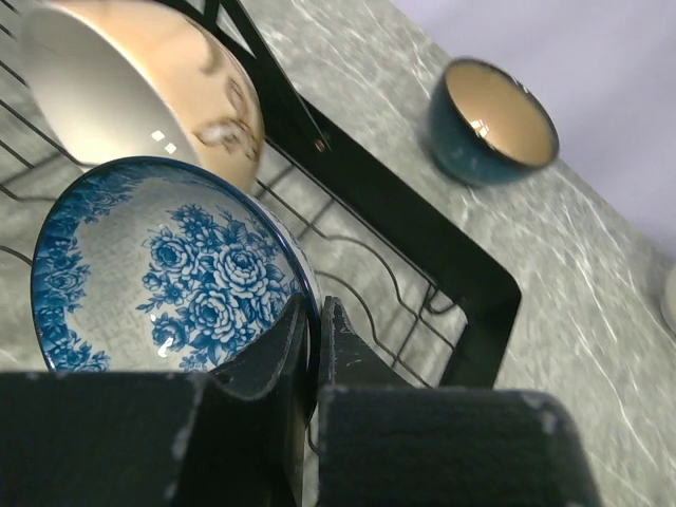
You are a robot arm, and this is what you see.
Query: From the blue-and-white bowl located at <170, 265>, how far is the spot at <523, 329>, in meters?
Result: 0.283 m
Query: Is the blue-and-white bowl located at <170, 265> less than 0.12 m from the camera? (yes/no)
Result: No
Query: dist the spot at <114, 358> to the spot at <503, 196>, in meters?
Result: 0.368 m
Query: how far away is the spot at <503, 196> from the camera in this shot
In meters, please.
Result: 0.409 m
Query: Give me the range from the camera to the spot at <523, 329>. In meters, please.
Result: 0.335 m
